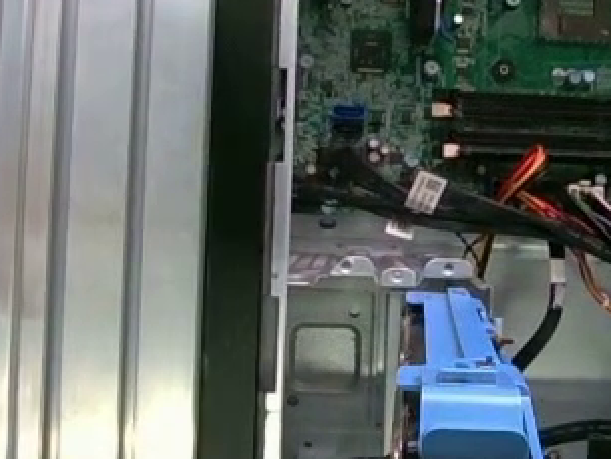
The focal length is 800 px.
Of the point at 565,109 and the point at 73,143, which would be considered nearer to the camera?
the point at 565,109

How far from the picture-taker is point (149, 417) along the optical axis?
44.5 cm

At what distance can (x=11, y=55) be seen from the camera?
44.4 cm

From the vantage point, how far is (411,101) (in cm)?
41.4

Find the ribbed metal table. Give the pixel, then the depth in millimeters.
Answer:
(77,85), 442 millimeters

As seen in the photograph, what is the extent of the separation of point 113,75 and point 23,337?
0.15 meters

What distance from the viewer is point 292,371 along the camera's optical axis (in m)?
0.44

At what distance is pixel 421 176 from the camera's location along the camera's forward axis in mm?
341

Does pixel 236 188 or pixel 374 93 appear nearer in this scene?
pixel 236 188

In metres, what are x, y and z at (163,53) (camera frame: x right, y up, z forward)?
(-0.075, 0.095, 0.438)

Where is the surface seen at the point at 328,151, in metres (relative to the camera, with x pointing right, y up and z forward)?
(0.012, 0.037, 0.380)

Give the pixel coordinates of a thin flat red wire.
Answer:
(521,172)

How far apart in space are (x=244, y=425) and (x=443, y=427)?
0.15m

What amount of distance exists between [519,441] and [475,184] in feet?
0.97

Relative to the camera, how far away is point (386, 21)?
1.355 ft

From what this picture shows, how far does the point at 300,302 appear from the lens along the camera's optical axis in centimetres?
43.5

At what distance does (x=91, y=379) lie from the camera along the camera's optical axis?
17.60 inches

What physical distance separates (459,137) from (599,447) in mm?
192
